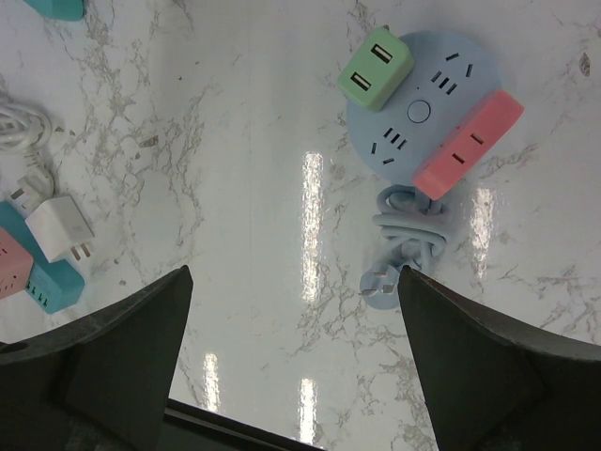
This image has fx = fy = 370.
If this camera image were flipped horizontally twice, which side of the round blue socket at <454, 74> would the white plug at <57, 225> be on: left or right?
Answer: Left
With only the camera's flash lighting them and equally reflective surfaces, which should I tell someone will look dimmer, the white plug at <57, 225> or the green plug at <380, 65>?
Answer: The white plug
In the picture, if the green plug at <380, 65> slid a little to the left, would the sideways gap between the green plug at <380, 65> and the red plug at <495, 115> widen?
Answer: Yes
Considering only the green plug at <380, 65> and the white plug at <57, 225>, is the green plug at <380, 65> in the background or the foreground?
Answer: The foreground
In image pixel coordinates, with x growing rightward, does the red plug at <495, 115> have a larger x value than the white plug at <57, 225>?
Answer: Yes
Would the test x < width / 2 evaluate to true for the round blue socket?
Answer: No
